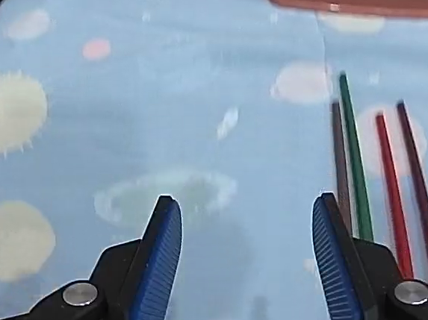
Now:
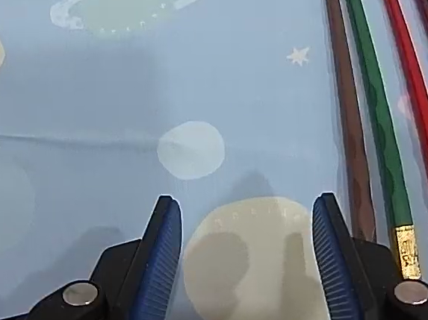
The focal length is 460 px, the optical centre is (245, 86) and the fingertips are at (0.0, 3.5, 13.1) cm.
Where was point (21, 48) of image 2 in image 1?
[69, 235]
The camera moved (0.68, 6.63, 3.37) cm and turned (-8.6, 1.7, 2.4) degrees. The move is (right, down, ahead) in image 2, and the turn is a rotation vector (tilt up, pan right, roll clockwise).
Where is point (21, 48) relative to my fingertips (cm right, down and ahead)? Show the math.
In image 1: (69, 235)
Lens distortion: too large to triangulate
Estimated depth ~ 19.4 cm
Right of the camera ~ -10.4 cm
Down from the camera ~ -1.7 cm
Offset = (right, down, depth) - fingertips = (-10.4, -1.7, 19.4) - (0.0, 3.5, 13.1) = (-10.4, -5.2, 6.3) cm
If I closed now, would that point be between the fingertips? no
